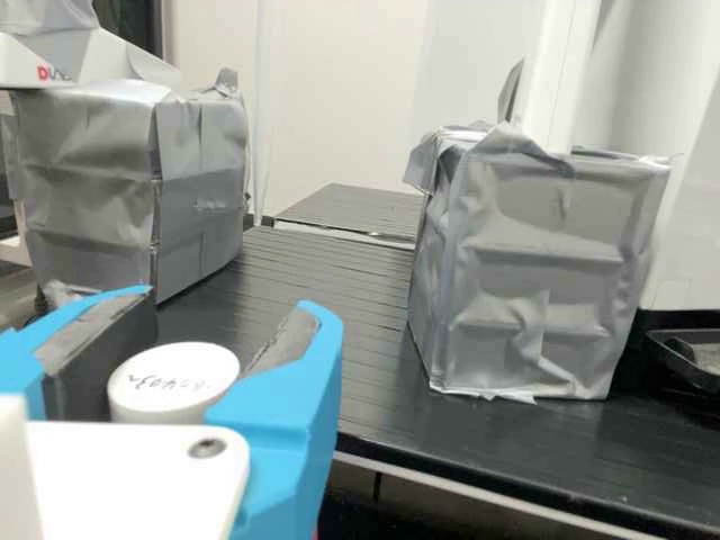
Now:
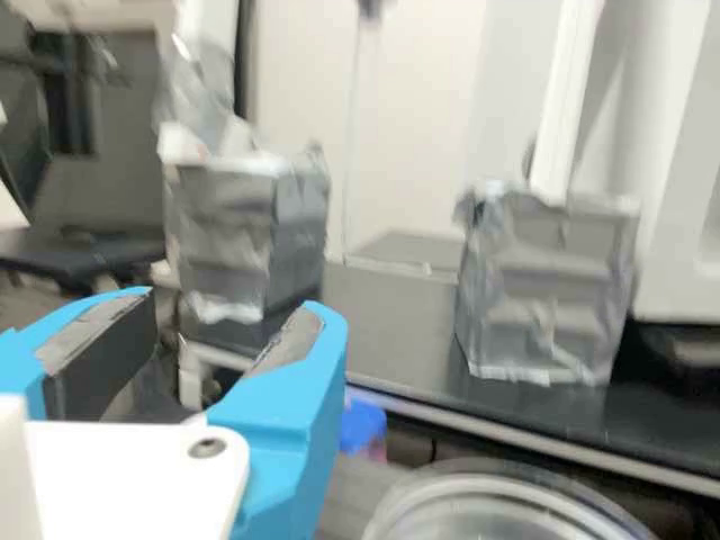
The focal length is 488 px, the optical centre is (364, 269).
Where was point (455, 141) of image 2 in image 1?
[405, 85]
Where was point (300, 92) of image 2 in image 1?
[228, 22]
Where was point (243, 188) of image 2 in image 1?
[107, 128]
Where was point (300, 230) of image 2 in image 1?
[203, 192]
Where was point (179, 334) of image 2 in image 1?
hidden
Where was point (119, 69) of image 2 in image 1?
out of view
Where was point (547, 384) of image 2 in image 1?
[529, 399]
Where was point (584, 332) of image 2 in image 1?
[582, 338]
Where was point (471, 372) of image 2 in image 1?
[432, 388]
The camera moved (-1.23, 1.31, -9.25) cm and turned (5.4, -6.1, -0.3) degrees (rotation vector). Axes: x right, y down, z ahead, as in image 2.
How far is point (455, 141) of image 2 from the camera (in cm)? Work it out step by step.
Same point in image 1: (405, 85)
Lens distortion: small
With the camera's turn undone = (405, 85) rotated by (-5.4, 6.1, 0.3) degrees = (457, 134)
Disparity in y = 134 - 141 = -7 px, too small to triangulate
Estimated depth ≈ 99.3 cm
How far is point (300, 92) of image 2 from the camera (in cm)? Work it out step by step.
Same point in image 1: (228, 22)
Lens distortion: small
With the camera's turn undone = (228, 22) rotated by (-5.4, 6.1, 0.3) degrees = (288, 82)
Disparity in x = 288 - 300 = -12 px
Pixels from centre = 288 - 364 = -76 px
Depth = (focal length * move right - pixels from centre * move ahead) / disparity = (488 * (-1.23) - (-76) * (-9.25)) / (-12) = (-600.24 - 703) / (-12) = -1303.24 / (-12) = 108.6 cm
